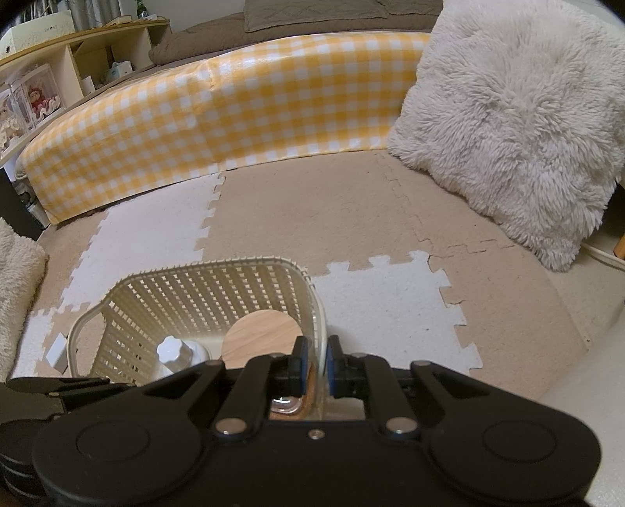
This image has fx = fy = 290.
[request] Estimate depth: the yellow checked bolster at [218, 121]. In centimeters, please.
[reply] Somewhere near 43.0 cm.
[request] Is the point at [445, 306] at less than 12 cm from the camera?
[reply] no
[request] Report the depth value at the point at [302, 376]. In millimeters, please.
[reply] Its depth is about 95 mm.
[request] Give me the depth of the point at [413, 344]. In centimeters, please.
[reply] Around 25.3 cm.
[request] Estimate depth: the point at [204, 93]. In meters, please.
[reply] 0.382 m from the camera.
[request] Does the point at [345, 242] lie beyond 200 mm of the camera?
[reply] yes
